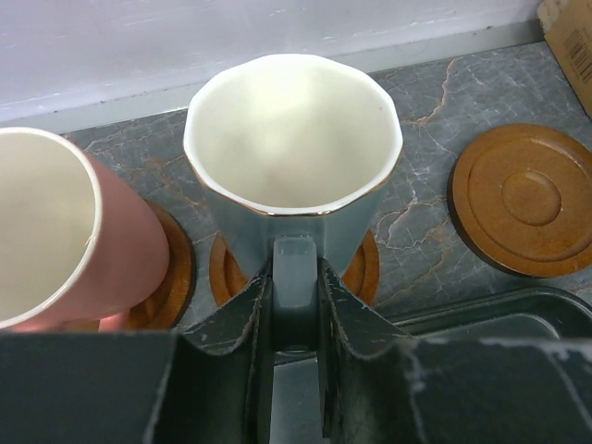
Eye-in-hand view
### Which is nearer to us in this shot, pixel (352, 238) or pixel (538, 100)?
pixel (352, 238)

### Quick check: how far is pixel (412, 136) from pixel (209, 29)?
16.3 centimeters

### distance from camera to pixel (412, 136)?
26.9 centimeters

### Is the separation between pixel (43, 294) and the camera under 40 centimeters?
yes

